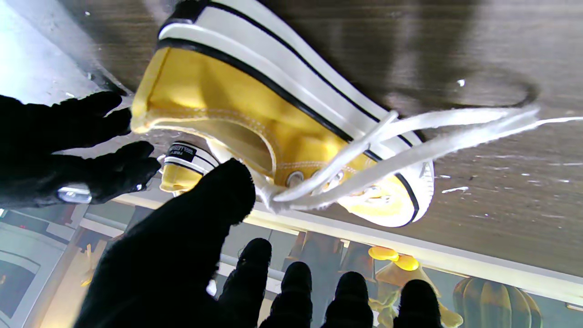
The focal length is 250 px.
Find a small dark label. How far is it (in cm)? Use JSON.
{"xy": [181, 151], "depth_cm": 33.5}
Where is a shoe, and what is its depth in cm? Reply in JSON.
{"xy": [239, 88], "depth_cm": 11.6}
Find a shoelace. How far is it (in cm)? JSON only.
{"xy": [494, 122], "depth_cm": 13.6}
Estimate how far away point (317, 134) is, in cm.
13.3
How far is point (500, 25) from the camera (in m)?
0.09
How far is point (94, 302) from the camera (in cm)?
5.1
